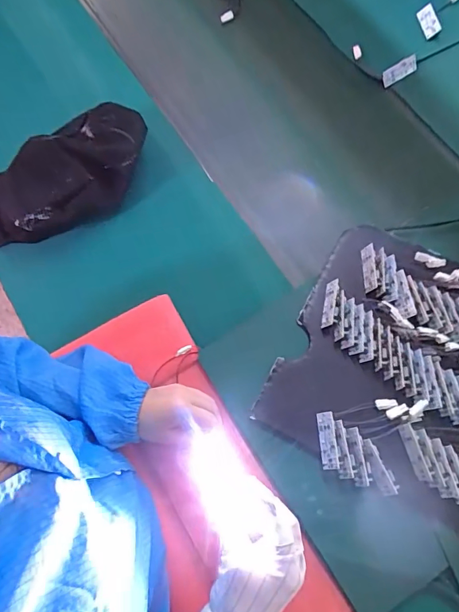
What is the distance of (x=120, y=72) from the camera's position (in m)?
0.766

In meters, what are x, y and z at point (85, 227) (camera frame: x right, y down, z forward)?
(-0.221, -0.119, 0.647)

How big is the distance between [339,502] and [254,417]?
0.134 metres

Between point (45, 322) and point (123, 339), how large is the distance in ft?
0.974

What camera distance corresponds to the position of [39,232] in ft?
2.024

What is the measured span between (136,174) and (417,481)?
564mm

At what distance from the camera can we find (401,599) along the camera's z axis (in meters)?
0.467

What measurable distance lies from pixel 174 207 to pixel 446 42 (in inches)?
22.39

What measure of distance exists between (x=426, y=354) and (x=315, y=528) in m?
0.252

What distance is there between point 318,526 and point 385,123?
717 millimetres

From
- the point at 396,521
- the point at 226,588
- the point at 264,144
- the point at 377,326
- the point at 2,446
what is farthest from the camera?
the point at 264,144

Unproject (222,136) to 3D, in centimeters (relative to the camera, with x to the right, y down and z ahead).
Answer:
(-1.6, -37.2, 96.0)

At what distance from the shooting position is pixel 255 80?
814 mm

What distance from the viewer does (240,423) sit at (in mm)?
518

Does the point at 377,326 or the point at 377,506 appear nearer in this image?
the point at 377,506

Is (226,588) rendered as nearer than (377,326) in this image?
Yes

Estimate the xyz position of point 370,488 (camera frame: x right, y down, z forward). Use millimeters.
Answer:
(163, 212, 495)

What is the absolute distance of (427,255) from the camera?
60.5 cm

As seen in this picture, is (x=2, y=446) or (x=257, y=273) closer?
(x=2, y=446)

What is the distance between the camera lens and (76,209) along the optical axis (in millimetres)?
622

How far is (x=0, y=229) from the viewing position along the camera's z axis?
2.008ft

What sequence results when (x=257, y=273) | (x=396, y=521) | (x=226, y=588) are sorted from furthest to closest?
(x=257, y=273), (x=396, y=521), (x=226, y=588)

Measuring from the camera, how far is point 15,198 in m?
0.607
